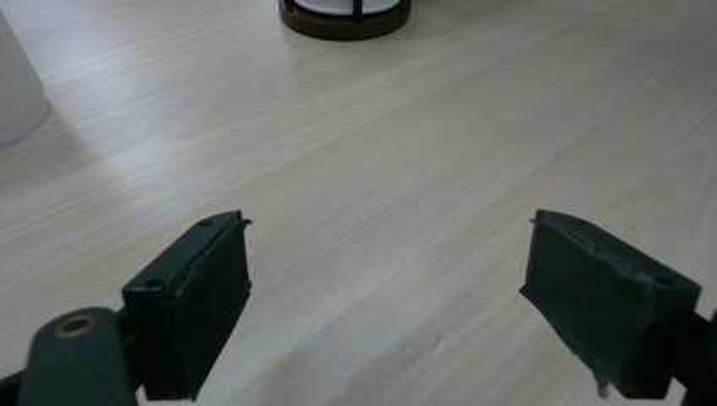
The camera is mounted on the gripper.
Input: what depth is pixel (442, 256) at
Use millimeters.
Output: 150
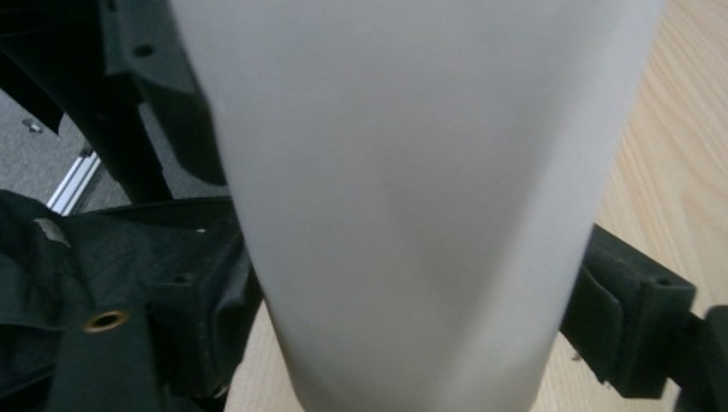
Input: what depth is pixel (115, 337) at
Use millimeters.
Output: 59
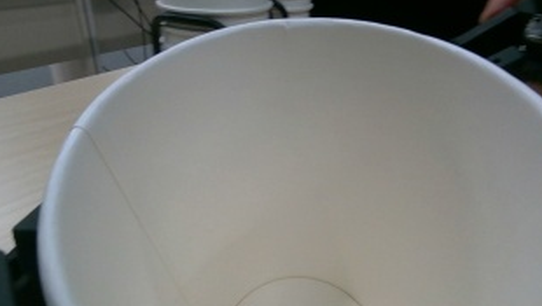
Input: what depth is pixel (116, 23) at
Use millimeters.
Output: 1652
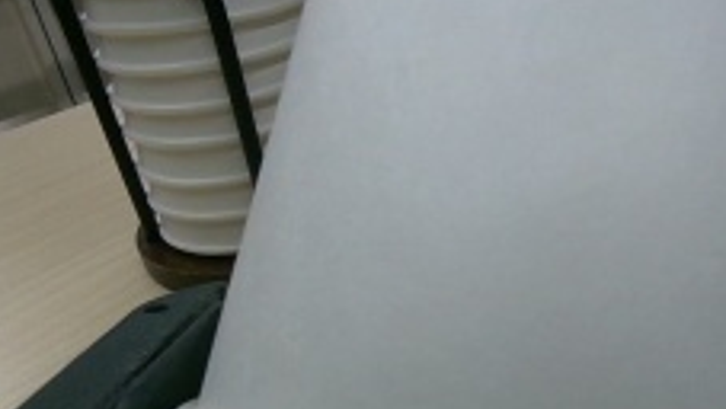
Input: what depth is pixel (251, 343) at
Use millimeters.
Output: 69
